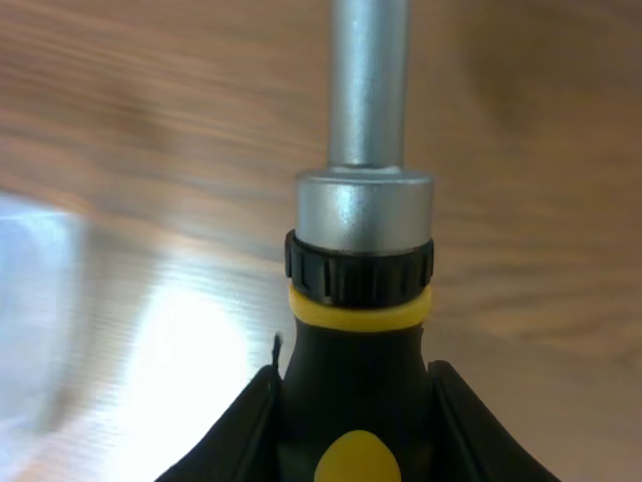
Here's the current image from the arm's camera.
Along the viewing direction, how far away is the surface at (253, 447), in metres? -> About 0.069 metres.
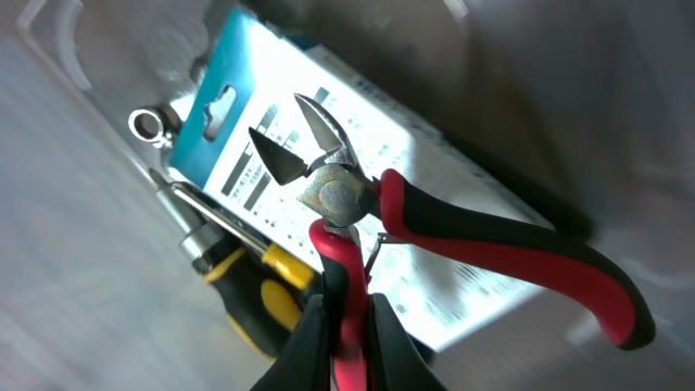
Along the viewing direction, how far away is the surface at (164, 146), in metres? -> About 0.170 metres.
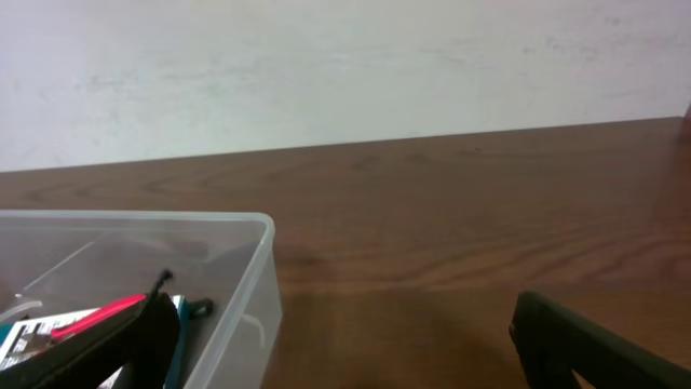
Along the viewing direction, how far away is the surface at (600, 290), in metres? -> About 0.301 metres.
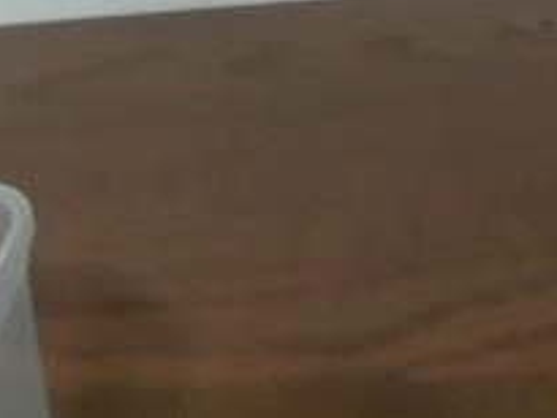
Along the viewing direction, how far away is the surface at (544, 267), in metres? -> About 0.378 metres.
